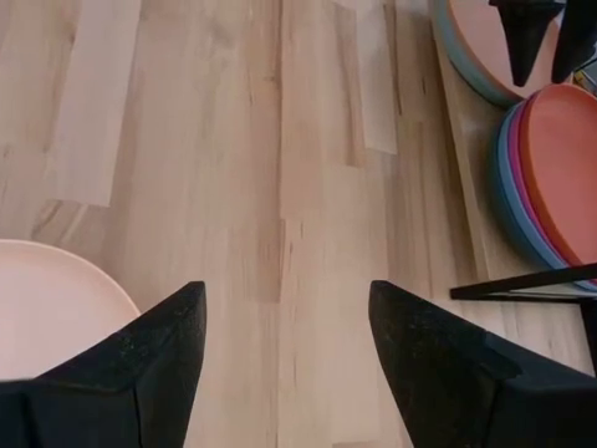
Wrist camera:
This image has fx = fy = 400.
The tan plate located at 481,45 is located 43.1 cm from the end effector's fingertips.
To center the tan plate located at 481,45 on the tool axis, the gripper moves 22.4 cm to the right and 8.6 cm up.
